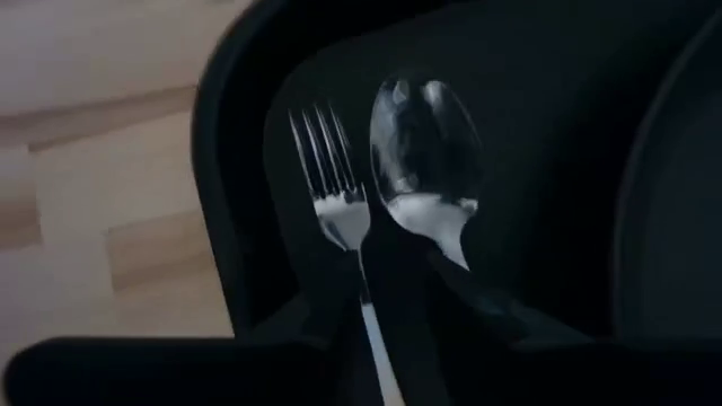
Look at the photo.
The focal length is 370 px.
Locate a fork and estimate the distance from the camera (cm). (331, 179), 15.4 cm
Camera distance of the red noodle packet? not in frame
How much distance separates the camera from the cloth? cloth not visible
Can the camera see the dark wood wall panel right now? no
